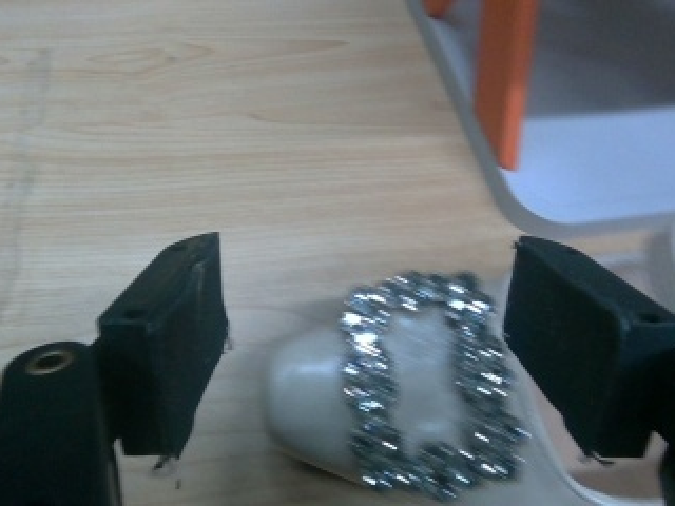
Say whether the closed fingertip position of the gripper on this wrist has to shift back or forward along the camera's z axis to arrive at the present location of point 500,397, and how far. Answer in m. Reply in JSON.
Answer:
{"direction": "forward", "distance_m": 0.018}

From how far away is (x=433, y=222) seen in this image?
19.7 cm

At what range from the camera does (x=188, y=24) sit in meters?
0.25

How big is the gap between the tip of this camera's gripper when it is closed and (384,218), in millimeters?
87

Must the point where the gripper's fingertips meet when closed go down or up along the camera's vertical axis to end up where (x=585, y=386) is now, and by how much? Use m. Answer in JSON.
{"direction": "down", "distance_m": 0.020}

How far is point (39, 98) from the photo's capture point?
21.2 centimetres

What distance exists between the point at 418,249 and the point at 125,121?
146 mm

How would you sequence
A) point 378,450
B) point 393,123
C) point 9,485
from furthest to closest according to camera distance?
point 393,123, point 378,450, point 9,485

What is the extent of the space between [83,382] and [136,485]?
0.10 meters

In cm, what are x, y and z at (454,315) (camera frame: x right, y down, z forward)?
(3.4, 1.8, 13.6)

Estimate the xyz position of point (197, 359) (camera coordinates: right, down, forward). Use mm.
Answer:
(-26, 20, 83)

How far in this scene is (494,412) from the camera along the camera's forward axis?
129mm

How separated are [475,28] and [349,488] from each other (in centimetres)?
23.5

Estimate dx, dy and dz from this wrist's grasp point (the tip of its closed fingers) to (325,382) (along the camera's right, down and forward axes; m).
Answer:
(-0.010, 0.034, 0.016)

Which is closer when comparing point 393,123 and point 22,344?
point 22,344

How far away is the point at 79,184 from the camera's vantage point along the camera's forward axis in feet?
0.62

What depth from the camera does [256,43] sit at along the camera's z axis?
9.70 inches

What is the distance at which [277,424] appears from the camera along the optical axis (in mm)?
129

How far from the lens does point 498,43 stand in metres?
0.19

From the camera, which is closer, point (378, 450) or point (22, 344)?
point (378, 450)

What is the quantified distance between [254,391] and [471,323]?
75 millimetres

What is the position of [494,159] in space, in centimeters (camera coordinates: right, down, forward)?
(6.9, -4.1, 20.3)

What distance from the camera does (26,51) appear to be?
0.23 metres

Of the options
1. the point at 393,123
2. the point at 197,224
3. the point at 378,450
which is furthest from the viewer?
the point at 393,123

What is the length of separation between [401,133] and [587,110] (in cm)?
9.5

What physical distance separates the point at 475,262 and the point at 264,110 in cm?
12.2

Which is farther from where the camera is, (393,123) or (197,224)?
(393,123)
